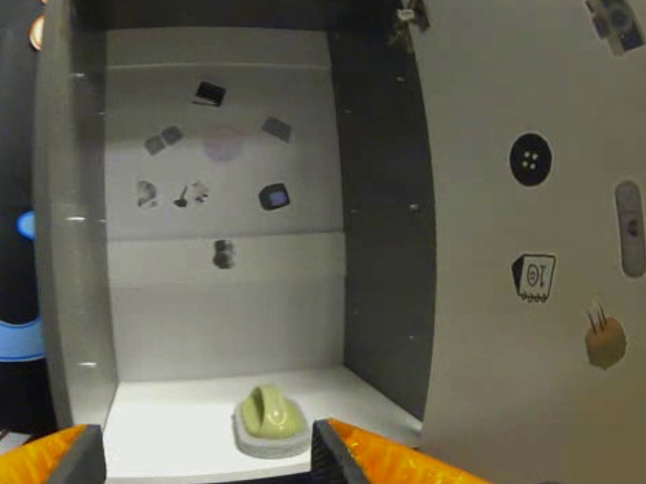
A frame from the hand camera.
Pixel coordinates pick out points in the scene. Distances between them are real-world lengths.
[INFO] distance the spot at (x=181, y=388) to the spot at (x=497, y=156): 529 millimeters
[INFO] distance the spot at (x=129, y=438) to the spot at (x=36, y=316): 392 millimeters
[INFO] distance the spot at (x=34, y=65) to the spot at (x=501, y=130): 776 millimeters
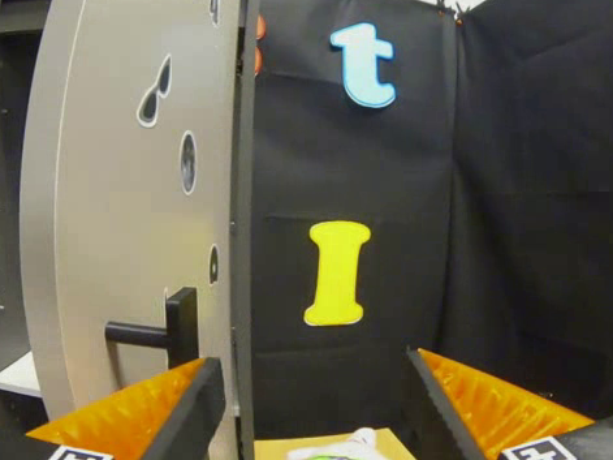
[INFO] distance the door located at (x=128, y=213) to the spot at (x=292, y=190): 822 millimeters
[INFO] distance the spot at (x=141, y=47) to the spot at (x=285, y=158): 814 millimeters
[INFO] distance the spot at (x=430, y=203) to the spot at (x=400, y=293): 291 millimeters
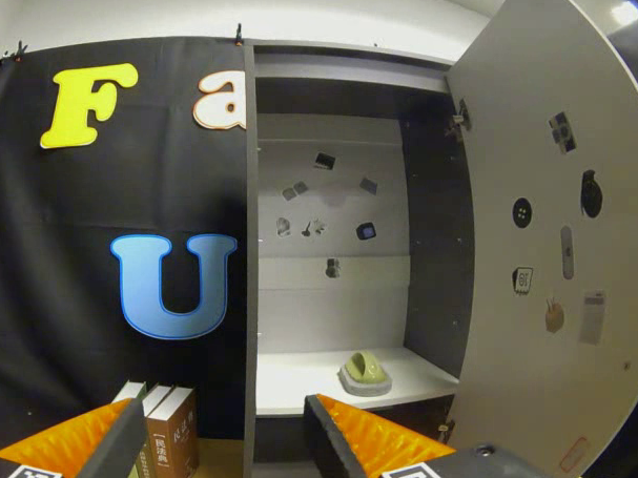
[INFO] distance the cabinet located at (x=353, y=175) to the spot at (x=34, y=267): 863 millimeters
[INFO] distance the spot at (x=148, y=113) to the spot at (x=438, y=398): 1039 millimeters
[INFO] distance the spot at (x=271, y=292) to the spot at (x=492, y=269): 465 millimeters
